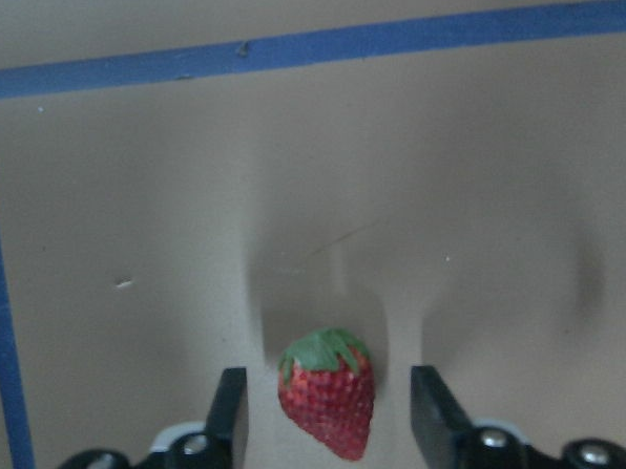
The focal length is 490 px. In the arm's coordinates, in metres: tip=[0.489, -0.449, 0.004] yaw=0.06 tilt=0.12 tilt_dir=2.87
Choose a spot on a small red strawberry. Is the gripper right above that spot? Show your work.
Small red strawberry: at (327, 406)
Going straight down, the gripper lands at: (328, 394)
Offset right in the picture ≈ 0.000 m
Offset up in the picture ≈ 0.003 m
Picture right, in the arm's axes = (cos(yaw), sin(yaw)) = (cos(0.06), sin(0.06)) = (0.998, 0.060)
Picture up, in the arm's axes = (-sin(yaw), cos(yaw)) = (-0.060, 0.998)
Move = offset right × picture right + offset up × picture up = 0.000 × (0.998, 0.060) + 0.003 × (-0.060, 0.998) = (0.000, 0.003) m
Target = tip + move = (0.489, -0.449) + (0.000, 0.003) = (0.489, -0.446) m
Distance to move = √(0.000² + 0.003²) = 0.003 m
Lined up (within 0.02 m)? 0.003 < 0.02, so yes
